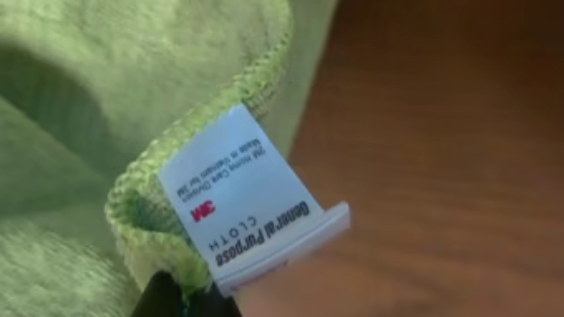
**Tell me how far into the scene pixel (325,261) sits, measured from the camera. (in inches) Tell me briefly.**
9.3 inches from the camera.

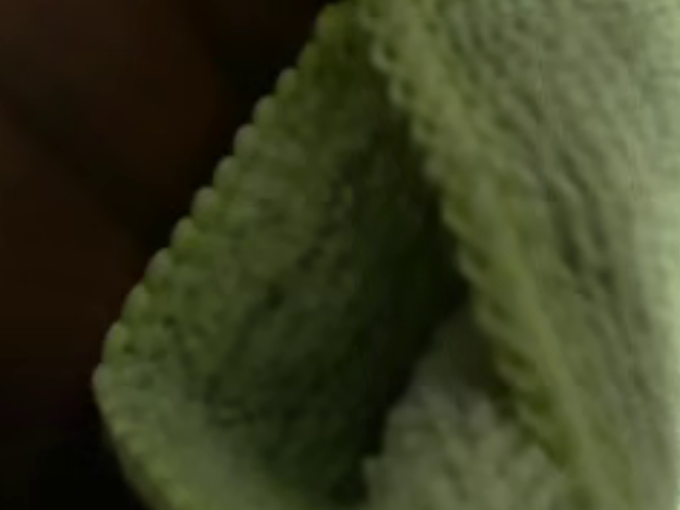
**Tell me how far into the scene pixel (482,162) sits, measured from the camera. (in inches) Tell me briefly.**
2.6 inches from the camera.

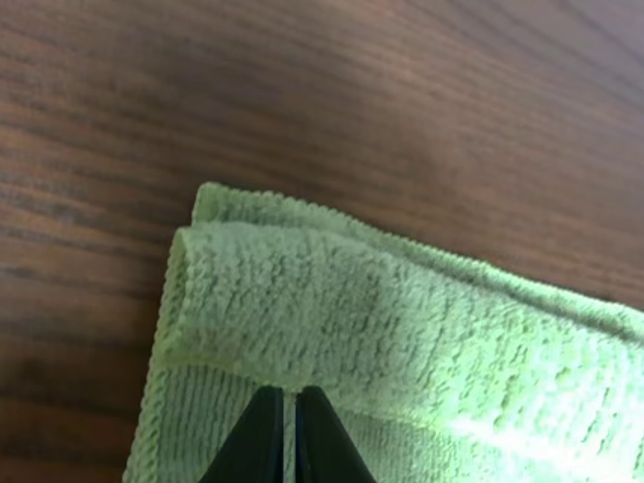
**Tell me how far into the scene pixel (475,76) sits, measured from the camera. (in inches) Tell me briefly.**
7.6 inches from the camera.

